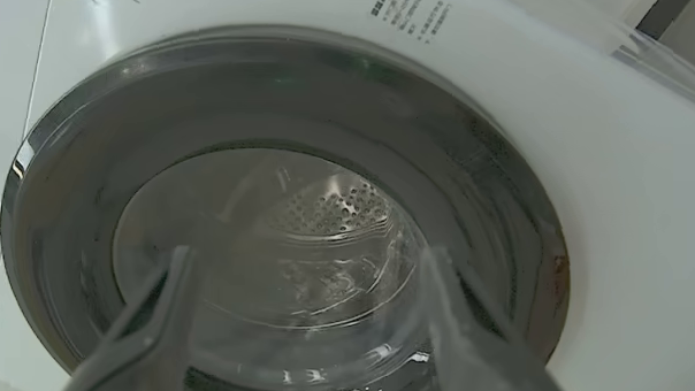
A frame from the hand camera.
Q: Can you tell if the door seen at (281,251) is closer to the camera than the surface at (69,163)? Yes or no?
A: no
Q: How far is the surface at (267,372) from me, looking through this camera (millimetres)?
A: about 636 mm
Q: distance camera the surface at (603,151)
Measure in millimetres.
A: about 452 mm
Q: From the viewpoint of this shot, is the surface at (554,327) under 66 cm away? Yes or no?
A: yes
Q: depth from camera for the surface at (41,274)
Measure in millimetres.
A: about 502 mm
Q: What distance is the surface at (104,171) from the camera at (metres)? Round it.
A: about 0.45 m
